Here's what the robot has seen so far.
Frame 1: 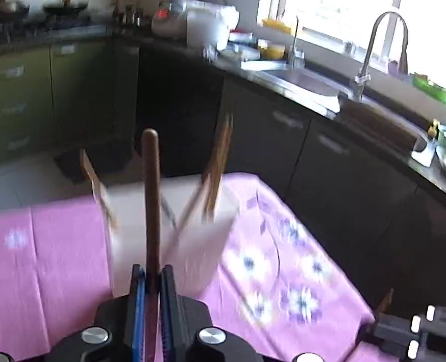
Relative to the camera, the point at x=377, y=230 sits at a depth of 91.1 cm.
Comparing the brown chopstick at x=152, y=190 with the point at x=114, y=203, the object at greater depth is the point at x=114, y=203.
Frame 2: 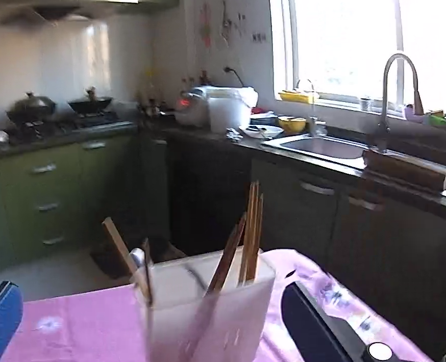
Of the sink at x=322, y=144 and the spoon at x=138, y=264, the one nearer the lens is the spoon.
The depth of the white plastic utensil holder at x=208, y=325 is 29.4 cm.
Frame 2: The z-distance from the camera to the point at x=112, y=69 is 219.0 cm.
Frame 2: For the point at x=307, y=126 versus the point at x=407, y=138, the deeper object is the point at x=307, y=126.
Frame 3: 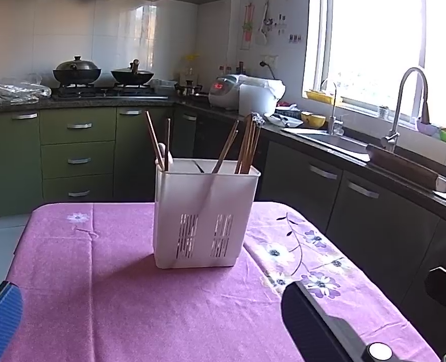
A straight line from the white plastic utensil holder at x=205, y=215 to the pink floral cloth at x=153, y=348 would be 19.6 cm long.
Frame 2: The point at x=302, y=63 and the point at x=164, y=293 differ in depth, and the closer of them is the point at x=164, y=293.
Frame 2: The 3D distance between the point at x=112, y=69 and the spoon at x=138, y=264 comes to 224.8 cm.
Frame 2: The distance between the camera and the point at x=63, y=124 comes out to 175.9 cm.
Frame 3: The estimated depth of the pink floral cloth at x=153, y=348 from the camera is 31.3 cm.
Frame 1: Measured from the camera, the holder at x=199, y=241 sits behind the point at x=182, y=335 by 26.0 cm.
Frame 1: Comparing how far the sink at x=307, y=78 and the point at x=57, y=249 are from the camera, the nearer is the point at x=57, y=249.
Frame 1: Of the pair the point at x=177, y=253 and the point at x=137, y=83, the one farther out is the point at x=137, y=83.
